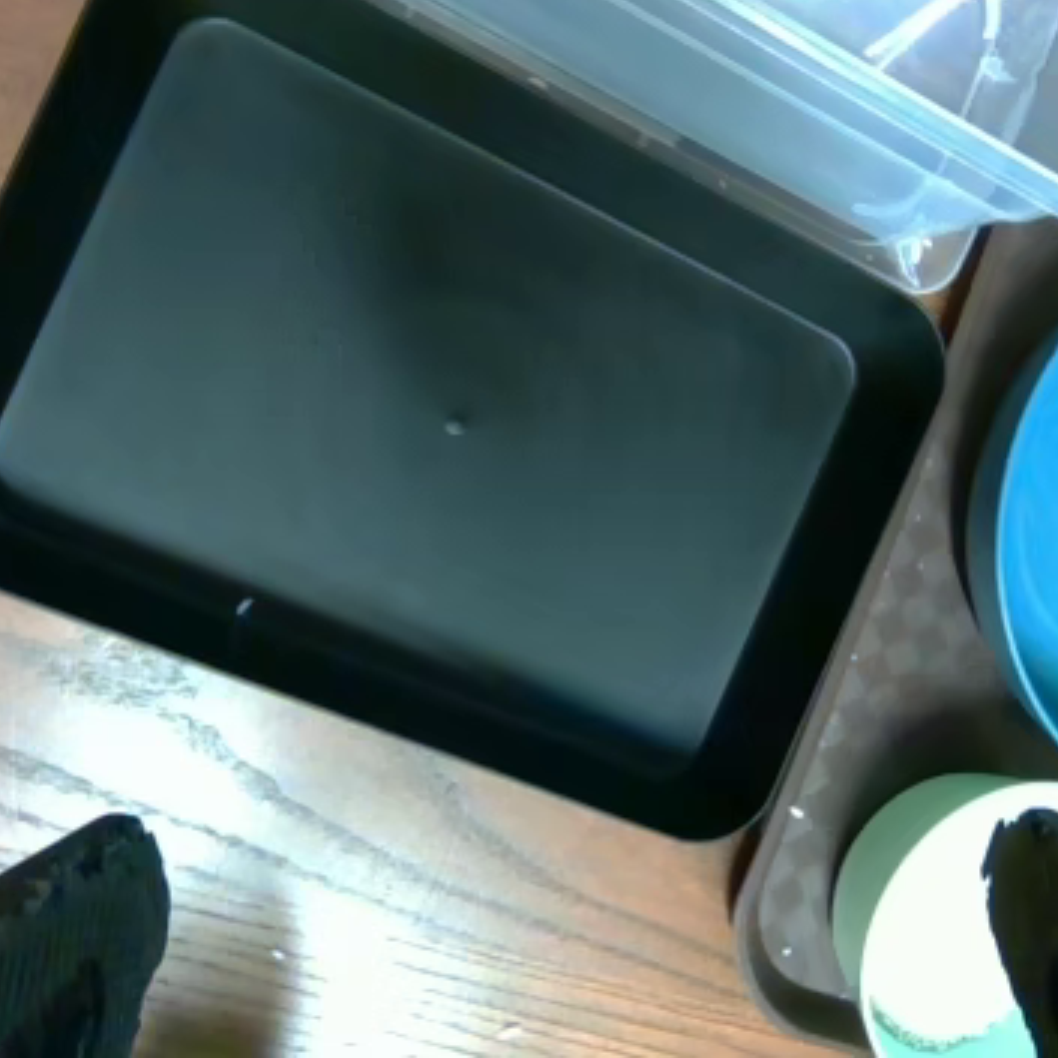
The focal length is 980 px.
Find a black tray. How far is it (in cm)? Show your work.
Pixel: (406, 412)
Opposite edges: (297, 694), (549, 104)
Apparent size = sqrt((549 - 297)^2 + (694 - 104)^2) = 642 px
Physical size ≈ 20.3 cm
Depth = focal length * physical size / apparent size = 980 * 20.3 / 642 = 31.0 cm
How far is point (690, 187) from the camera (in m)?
0.320
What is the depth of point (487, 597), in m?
0.325
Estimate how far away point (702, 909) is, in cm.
35.1
